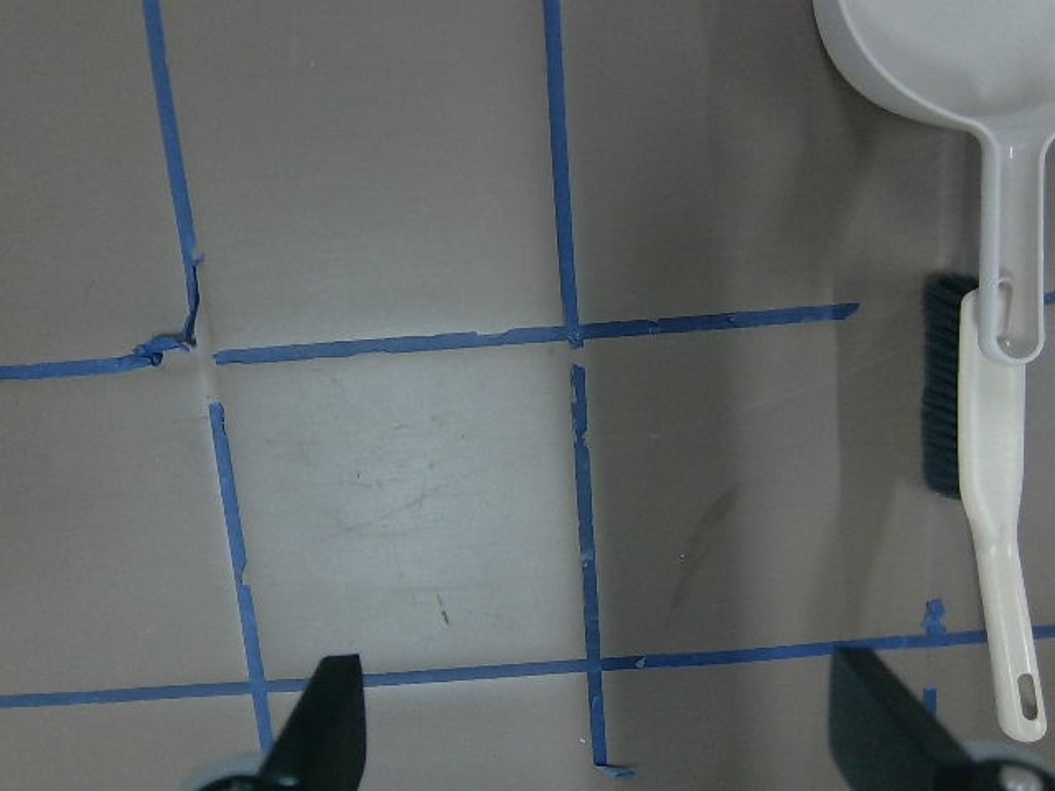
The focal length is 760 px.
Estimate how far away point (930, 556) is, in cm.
52.9
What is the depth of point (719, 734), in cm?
55.6
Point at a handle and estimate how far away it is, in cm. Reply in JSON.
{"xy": [1012, 160], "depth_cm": 41.0}
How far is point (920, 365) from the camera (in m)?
0.502
